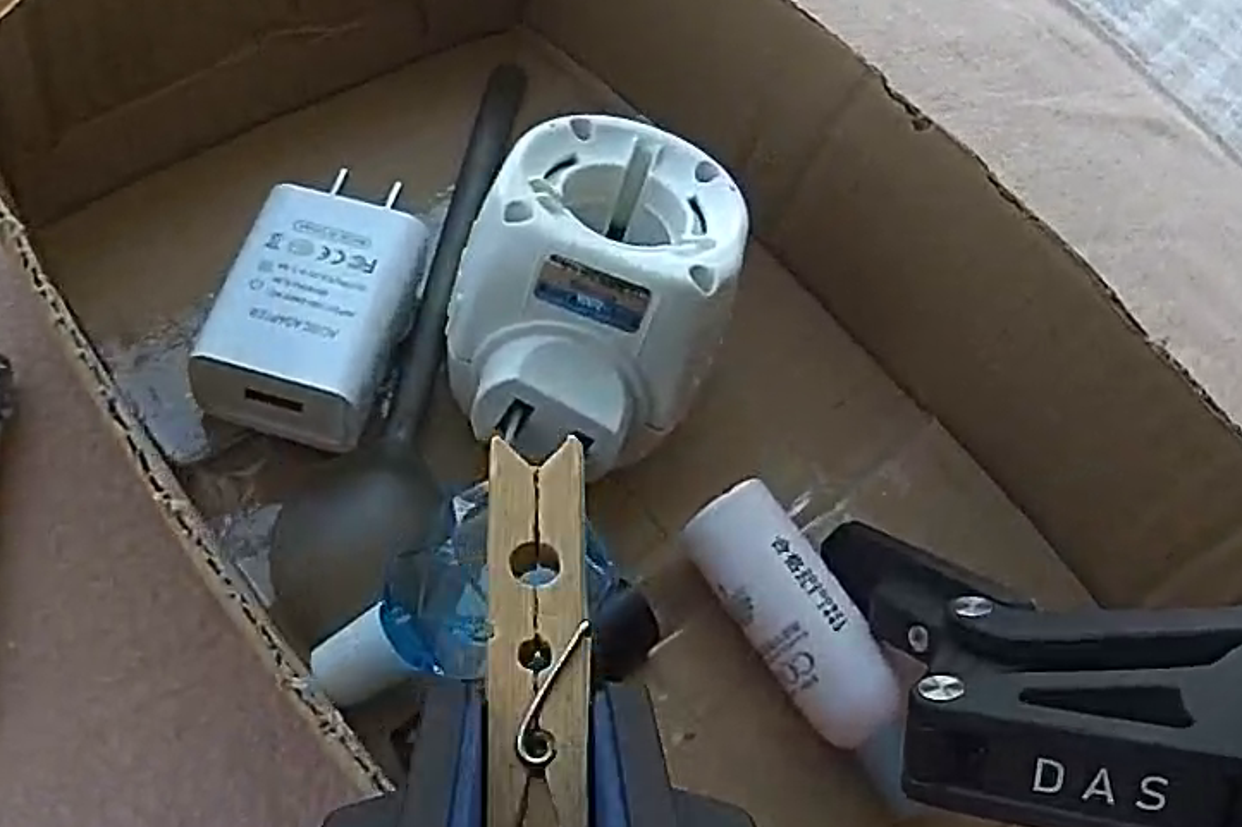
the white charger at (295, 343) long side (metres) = 0.051
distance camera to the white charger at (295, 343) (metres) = 0.192
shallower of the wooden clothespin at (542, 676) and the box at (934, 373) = wooden clothespin
